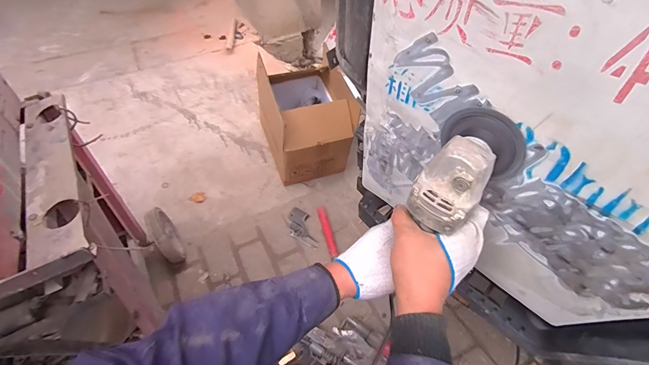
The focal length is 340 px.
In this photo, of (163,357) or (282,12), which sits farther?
(282,12)

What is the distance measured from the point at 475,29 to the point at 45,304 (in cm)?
77.1

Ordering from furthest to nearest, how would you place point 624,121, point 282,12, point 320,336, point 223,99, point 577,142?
point 282,12
point 223,99
point 320,336
point 577,142
point 624,121

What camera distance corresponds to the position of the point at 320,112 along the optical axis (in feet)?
3.675

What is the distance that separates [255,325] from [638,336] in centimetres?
42.5

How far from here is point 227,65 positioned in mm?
1619

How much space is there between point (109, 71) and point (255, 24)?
27.83 inches

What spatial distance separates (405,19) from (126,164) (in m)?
1.273

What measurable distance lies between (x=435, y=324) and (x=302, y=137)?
843 mm

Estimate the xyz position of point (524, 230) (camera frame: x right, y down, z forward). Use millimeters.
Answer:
(244, 58, 409)

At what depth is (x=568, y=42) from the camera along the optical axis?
276mm

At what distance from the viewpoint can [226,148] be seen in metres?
1.353

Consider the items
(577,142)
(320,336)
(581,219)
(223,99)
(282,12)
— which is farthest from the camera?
(282,12)

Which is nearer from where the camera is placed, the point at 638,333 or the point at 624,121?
the point at 624,121

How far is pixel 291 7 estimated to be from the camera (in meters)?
1.681

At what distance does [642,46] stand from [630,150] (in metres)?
0.087

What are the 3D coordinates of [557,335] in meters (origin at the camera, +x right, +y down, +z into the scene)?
(0.321, 0.211, 0.463)

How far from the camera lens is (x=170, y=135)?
1377 millimetres

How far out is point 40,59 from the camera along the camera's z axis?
1.599m

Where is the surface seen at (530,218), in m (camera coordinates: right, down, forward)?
(0.241, 0.042, 0.393)

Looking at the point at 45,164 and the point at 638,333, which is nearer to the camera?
the point at 638,333

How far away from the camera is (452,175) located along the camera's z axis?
1.138 feet

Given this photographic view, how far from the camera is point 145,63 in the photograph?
5.243 ft
